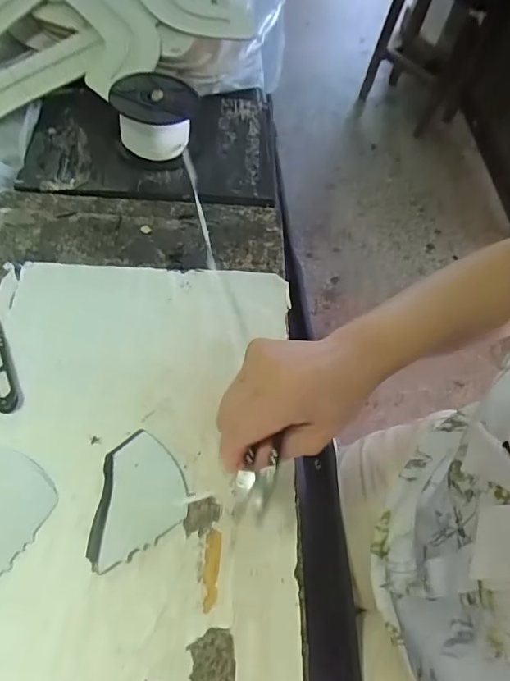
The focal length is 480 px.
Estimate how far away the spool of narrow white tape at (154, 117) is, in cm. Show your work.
Endpoints: (108, 101), (199, 101)
Physical span ≈ 10.3 cm
Span in pixels = 199 - 108 = 91 px
Distance = focal length * physical span / span in pixels = 480 * 10.3 / 91 = 54.3 cm
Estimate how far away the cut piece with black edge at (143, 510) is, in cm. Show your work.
Endpoints: (86, 555), (185, 478)
Physical span ≈ 9.1 cm
Span in pixels = sqrt((185 - 86)^2 + (555 - 478)^2) = 125 px
Distance = focal length * physical span / span in pixels = 480 * 9.1 / 125 = 34.9 cm
